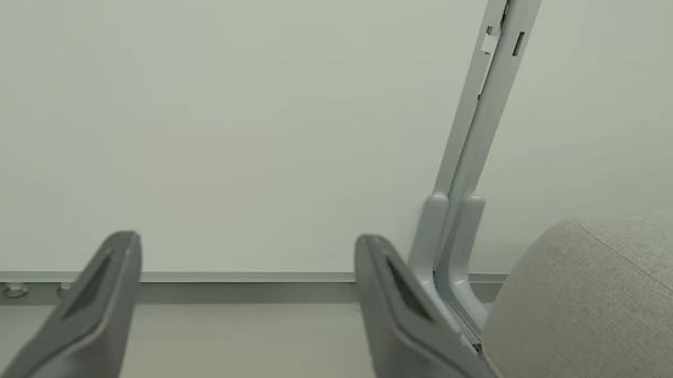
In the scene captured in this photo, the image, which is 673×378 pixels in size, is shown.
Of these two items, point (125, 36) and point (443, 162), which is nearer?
point (125, 36)

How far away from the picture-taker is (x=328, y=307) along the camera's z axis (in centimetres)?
95.7

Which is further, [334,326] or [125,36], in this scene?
[334,326]

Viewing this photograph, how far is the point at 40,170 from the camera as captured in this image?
0.687 metres

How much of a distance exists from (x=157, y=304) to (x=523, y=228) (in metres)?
0.647

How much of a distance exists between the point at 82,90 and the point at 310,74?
1.021 feet

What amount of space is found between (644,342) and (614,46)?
1.707 feet

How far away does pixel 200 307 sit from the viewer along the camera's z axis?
0.880 m

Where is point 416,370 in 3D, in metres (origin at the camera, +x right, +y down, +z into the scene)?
(0.012, 0.027, 0.082)

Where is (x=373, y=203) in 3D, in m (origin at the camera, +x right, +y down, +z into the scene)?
(0.057, 0.024, 0.889)

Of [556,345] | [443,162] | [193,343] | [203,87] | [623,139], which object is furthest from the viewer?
[623,139]

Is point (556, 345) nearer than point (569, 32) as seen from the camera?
Yes

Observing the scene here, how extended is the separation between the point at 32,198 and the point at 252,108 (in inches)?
13.44

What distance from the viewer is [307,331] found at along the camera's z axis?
88.2 centimetres

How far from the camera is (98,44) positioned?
0.649 meters

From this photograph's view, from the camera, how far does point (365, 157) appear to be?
849 millimetres

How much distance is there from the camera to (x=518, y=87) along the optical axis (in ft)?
2.889

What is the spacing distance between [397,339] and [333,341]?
823mm

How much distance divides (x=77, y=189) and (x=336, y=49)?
1.358 feet

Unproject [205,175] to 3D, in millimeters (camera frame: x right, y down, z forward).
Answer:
(-192, -20, 774)

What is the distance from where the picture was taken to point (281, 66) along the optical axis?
745 mm

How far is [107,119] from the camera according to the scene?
690 mm

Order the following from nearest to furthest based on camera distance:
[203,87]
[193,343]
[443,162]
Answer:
1. [203,87]
2. [193,343]
3. [443,162]
